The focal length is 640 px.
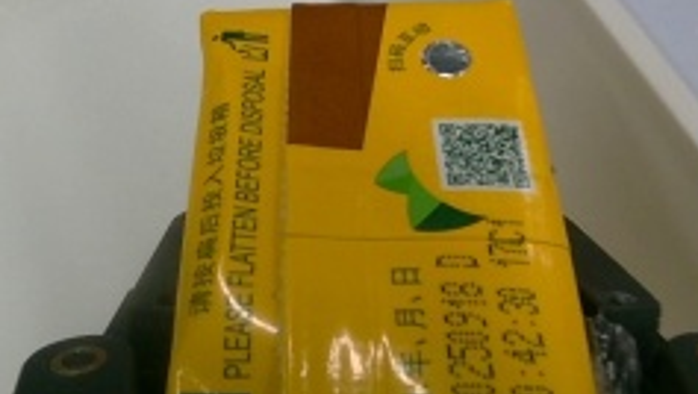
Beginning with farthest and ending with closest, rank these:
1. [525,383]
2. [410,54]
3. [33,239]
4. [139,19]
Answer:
[139,19]
[33,239]
[410,54]
[525,383]

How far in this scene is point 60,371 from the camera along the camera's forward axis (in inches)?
2.67

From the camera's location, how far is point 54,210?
194 mm

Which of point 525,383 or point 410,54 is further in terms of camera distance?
point 410,54

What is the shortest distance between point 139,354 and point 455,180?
1.69 inches

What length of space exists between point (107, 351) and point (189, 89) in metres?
0.143

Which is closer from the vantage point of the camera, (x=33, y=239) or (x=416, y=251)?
(x=416, y=251)

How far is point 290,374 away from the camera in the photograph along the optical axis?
67 mm

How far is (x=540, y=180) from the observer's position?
7.8 cm

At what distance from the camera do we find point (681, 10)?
19.6 centimetres

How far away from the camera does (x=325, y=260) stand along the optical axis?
0.241 feet

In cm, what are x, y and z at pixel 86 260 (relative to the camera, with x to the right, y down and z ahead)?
(-7.8, 1.9, 18.7)

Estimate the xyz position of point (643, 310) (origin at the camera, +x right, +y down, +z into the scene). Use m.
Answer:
(0.035, 0.013, 0.075)

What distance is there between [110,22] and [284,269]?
17.3 centimetres

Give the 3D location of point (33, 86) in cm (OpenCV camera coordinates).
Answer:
(-10.4, -3.6, 21.0)

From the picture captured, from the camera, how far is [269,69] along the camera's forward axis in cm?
8.7

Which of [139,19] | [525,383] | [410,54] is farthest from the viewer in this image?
[139,19]

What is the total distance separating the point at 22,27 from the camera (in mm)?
218

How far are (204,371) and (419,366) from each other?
0.92 inches

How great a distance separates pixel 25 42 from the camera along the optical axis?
0.709 ft
